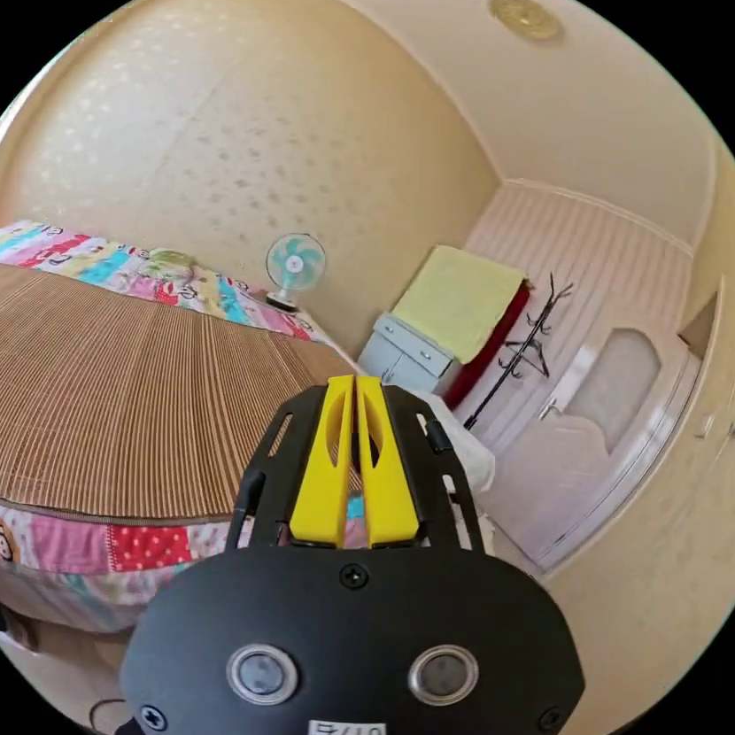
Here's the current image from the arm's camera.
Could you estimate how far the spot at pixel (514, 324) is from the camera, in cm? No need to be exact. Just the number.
251
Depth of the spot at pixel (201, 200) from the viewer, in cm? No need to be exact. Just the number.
134
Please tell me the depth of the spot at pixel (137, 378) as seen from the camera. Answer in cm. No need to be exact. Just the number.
48
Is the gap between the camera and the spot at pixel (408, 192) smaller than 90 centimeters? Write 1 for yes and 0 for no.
0
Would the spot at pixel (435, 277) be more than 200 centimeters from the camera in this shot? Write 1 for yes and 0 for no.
1
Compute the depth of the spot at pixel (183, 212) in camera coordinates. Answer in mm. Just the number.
1321
